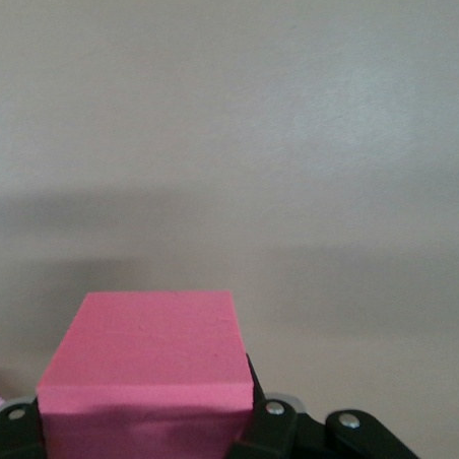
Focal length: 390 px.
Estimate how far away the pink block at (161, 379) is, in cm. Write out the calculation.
Real size ≈ 5.9 cm
Opposite edges: (42, 379), (251, 379)
Size in the image = 251 - 42 = 209 px
Distance = focal length * real size / size in the image = 390 * 5.9 / 209 = 11.0 cm
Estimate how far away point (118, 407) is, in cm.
10.6
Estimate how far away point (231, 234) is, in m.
0.31
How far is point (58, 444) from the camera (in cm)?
11.1
